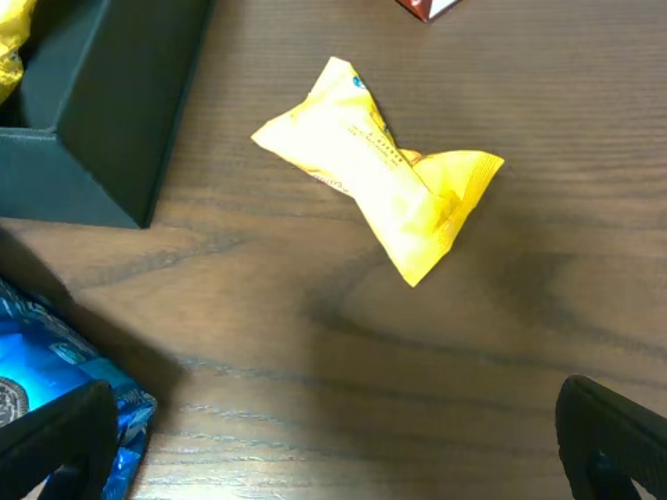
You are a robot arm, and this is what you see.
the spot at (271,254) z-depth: 21.9 centimetres
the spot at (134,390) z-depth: 17.3 centimetres
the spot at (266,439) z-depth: 18.7 centimetres
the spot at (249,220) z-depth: 22.6 centimetres
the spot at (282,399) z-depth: 19.4 centimetres
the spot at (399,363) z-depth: 19.8 centimetres
